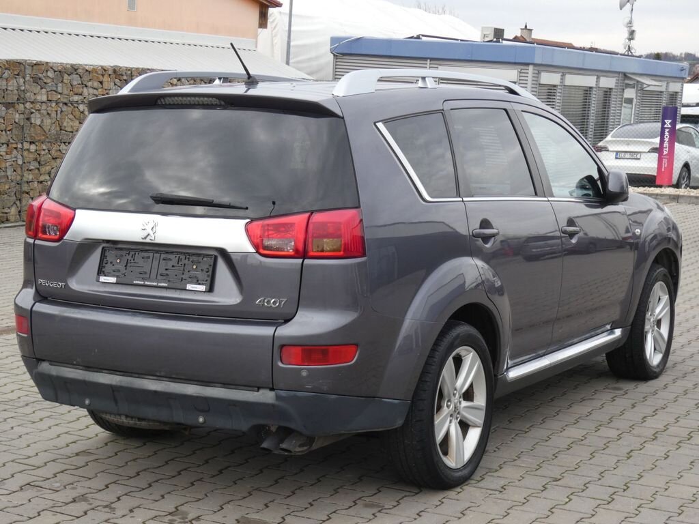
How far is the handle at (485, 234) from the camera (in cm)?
522.3
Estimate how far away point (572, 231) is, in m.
5.974
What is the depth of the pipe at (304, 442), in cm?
467.0
